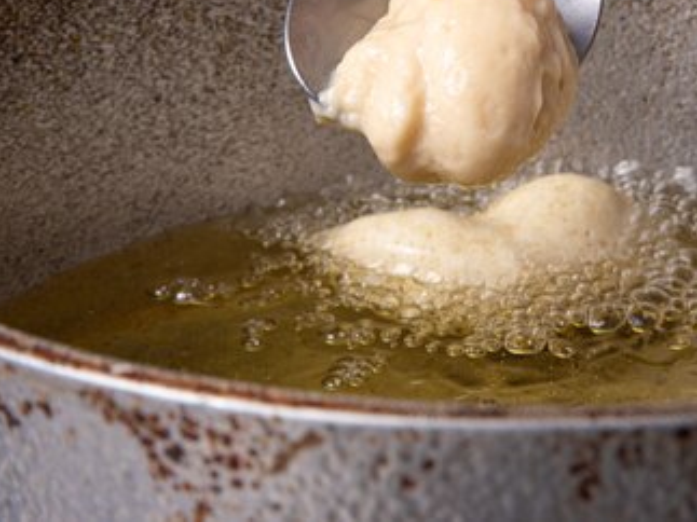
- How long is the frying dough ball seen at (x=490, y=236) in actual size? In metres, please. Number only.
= 0.052
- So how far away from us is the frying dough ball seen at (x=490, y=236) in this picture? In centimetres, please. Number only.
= 44.4
